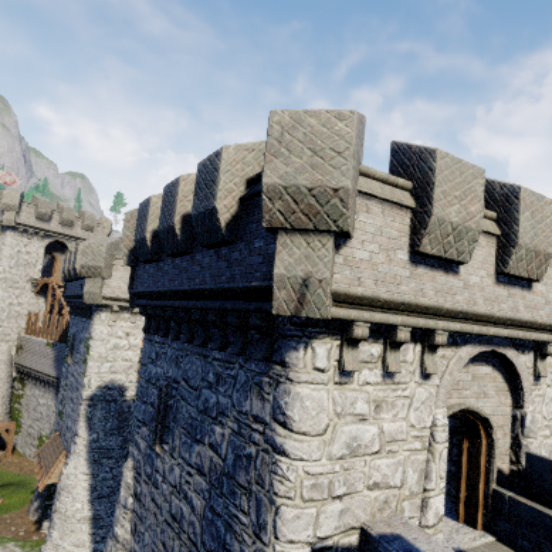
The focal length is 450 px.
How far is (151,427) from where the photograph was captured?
532 inches

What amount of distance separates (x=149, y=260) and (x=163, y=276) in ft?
3.03

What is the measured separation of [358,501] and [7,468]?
1552 inches

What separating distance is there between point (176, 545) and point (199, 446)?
2.48 m

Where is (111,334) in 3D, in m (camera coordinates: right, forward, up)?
(-8.58, 24.97, -3.09)

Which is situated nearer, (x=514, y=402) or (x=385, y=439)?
(x=385, y=439)

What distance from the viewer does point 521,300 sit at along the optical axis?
954 centimetres

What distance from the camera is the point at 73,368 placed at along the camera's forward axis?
2844 centimetres

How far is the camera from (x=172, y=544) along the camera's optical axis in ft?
35.6

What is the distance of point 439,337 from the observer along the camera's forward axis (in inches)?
330

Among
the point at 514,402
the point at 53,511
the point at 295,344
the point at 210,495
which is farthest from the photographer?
the point at 53,511

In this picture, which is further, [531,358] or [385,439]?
[531,358]

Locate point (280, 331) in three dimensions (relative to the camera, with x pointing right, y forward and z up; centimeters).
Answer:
(11, 791, -96)

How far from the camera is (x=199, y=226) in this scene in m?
9.55

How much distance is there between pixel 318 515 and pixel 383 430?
1.83m

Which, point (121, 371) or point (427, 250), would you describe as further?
point (121, 371)

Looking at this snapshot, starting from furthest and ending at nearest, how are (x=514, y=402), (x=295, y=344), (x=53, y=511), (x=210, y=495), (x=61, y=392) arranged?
(x=61, y=392), (x=53, y=511), (x=514, y=402), (x=210, y=495), (x=295, y=344)

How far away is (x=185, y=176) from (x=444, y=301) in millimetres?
6565

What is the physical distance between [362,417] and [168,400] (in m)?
6.50

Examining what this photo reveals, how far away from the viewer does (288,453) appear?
7.31 m

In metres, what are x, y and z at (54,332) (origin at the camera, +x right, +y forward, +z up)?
(-18.85, 41.14, -4.91)

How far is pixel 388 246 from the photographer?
25.1 feet

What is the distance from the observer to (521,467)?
32.9ft
